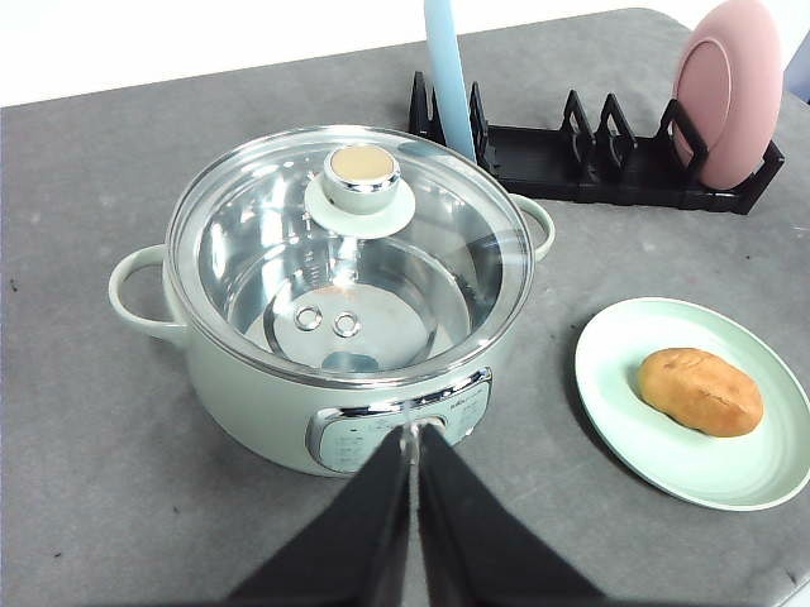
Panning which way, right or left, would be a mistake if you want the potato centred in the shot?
Left.

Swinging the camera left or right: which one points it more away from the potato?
Left.

